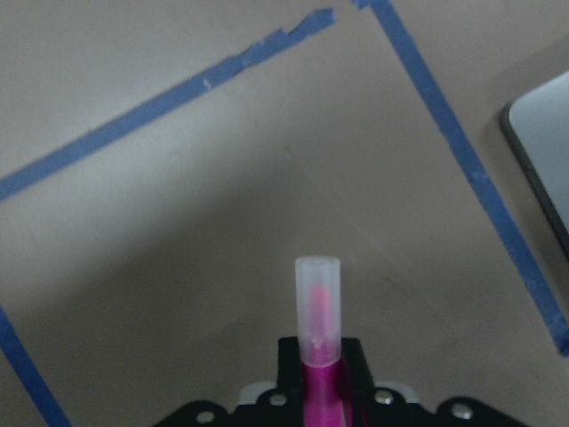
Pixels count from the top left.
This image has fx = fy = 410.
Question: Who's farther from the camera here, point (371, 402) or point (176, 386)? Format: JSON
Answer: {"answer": "point (176, 386)"}

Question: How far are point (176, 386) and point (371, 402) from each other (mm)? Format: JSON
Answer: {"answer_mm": 128}

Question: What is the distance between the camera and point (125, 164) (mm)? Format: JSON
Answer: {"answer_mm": 200}

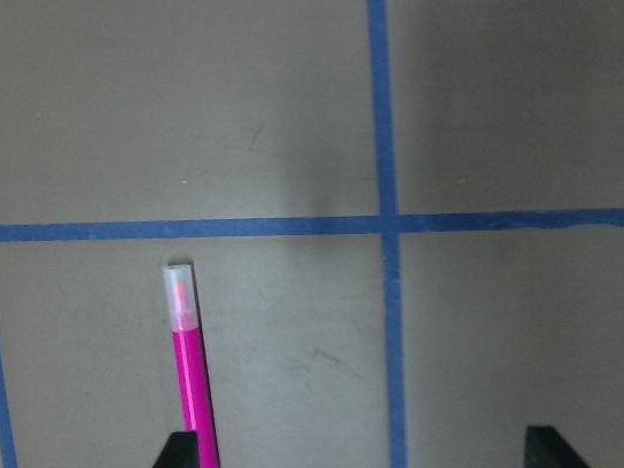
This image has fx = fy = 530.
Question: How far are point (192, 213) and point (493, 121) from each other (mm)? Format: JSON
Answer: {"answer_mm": 169}

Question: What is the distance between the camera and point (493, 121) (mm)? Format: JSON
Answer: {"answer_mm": 276}

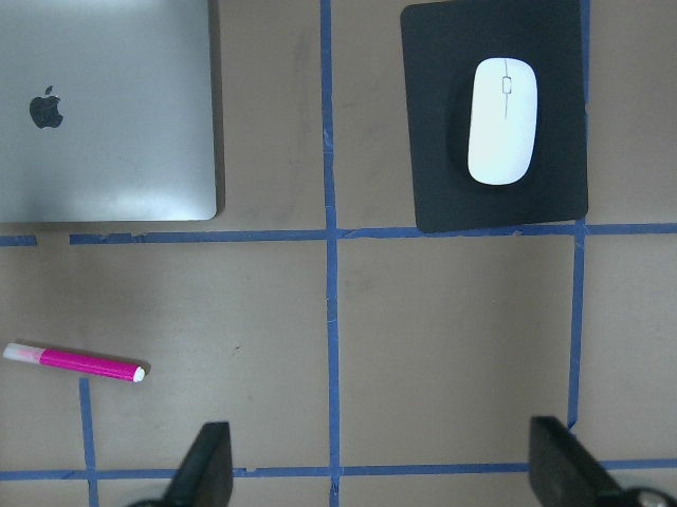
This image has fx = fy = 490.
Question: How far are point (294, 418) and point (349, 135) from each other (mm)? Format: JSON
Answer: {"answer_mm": 282}

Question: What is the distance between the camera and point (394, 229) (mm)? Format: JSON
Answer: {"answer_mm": 472}

